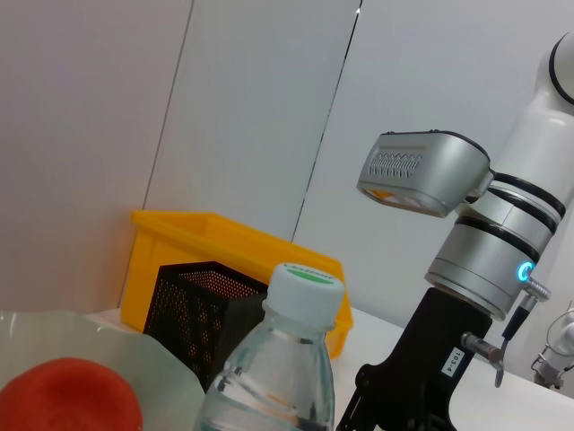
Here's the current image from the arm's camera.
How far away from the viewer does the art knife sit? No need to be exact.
I don't see any art knife in this image.
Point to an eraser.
I don't see the eraser anywhere in the frame.
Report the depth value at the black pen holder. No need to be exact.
Close to 41 centimeters.
